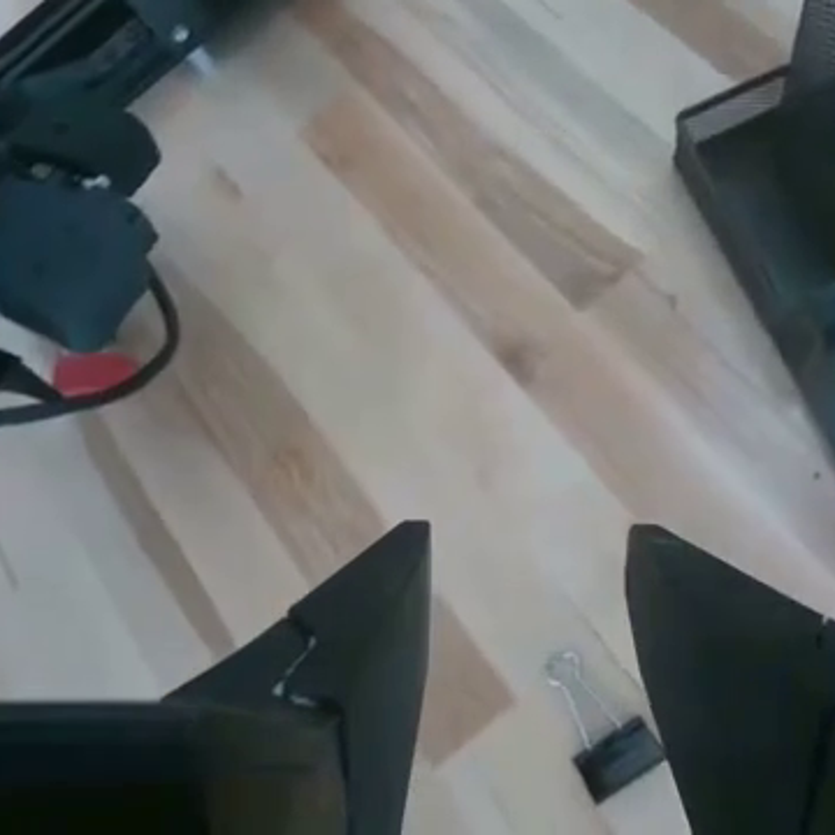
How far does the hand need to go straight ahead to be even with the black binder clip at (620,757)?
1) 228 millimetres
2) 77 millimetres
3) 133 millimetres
3) 133 millimetres
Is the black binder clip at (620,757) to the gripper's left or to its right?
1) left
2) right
2) right
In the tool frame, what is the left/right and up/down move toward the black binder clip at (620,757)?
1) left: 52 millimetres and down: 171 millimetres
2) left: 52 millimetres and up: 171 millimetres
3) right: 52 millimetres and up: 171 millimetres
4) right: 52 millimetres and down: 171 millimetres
4) right: 52 millimetres and down: 171 millimetres
